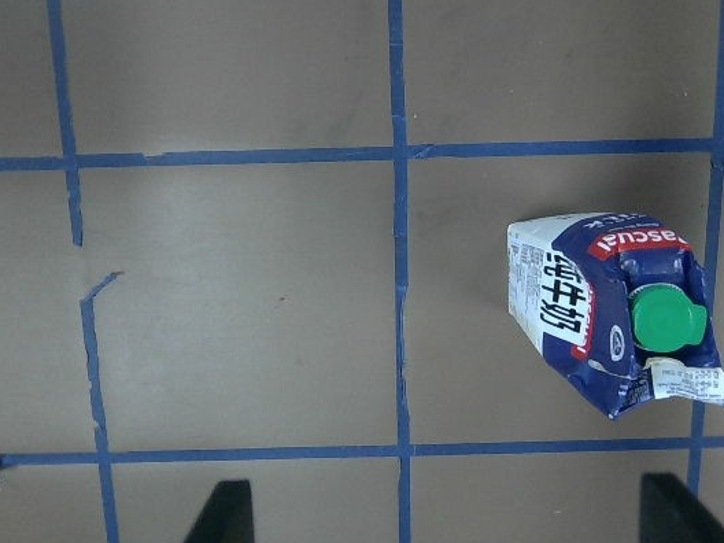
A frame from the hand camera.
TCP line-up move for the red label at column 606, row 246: Right: 0.095 m, then up: 0.051 m
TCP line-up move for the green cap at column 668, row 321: Right: 0.118 m, then up: 0.016 m
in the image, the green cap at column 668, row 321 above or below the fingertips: Above
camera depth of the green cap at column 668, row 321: 0.302 m
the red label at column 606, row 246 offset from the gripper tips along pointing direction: 0.168 m
